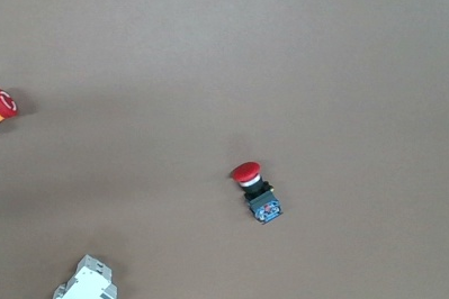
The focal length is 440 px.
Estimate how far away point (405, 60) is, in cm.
56.8
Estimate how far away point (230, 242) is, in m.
0.61
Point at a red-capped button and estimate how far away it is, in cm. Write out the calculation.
Pixel: (245, 172)
Edges: (234, 178), (259, 165)
Size in pixels = √((259 − 234)² + (178 − 165)²) = 28 px
Actual size ≈ 3.6 cm
Distance = focal length × actual size / size in pixels = 440 × 3.6 / 28 = 56.6 cm
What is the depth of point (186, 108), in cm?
55.8
